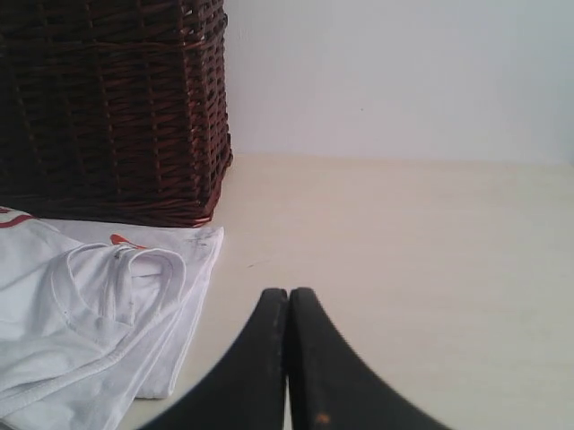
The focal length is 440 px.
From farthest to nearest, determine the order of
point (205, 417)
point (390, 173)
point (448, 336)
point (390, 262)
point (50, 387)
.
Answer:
1. point (390, 173)
2. point (390, 262)
3. point (448, 336)
4. point (50, 387)
5. point (205, 417)

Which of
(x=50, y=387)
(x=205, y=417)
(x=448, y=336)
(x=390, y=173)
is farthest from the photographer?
(x=390, y=173)

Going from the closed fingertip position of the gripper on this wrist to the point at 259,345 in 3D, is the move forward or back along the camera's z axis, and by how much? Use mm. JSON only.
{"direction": "back", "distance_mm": 34}

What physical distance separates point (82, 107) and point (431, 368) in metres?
0.404

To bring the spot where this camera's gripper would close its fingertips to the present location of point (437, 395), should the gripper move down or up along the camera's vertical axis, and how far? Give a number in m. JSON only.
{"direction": "down", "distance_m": 0.116}

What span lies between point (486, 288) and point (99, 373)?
36.0cm

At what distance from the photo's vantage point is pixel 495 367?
359 mm

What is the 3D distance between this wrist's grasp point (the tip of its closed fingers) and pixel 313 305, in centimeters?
1.8

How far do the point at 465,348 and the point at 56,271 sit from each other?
1.215 feet

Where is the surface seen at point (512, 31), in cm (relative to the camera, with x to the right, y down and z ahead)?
(30.5, -22.3, 60.0)

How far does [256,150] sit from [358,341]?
1.347 feet

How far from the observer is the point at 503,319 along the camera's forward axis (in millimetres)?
408

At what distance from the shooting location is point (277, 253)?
18.92 inches

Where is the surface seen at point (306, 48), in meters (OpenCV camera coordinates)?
(0.029, -0.210, 0.626)

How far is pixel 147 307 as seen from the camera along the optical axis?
0.401 meters

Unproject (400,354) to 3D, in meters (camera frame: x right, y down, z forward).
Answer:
(0.095, 0.129, 0.366)

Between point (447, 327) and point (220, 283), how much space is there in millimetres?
214

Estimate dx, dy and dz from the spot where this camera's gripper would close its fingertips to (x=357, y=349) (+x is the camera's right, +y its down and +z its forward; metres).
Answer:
(0.060, 0.094, 0.248)

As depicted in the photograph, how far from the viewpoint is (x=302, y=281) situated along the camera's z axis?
442 millimetres

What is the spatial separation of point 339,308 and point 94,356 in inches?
8.22

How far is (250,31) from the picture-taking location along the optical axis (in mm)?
618

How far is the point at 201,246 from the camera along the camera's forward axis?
485 mm

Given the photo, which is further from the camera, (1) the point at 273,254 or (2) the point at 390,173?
(2) the point at 390,173

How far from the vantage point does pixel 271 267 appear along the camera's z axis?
1.508ft

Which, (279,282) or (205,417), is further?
(279,282)

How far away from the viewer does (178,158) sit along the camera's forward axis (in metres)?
0.477
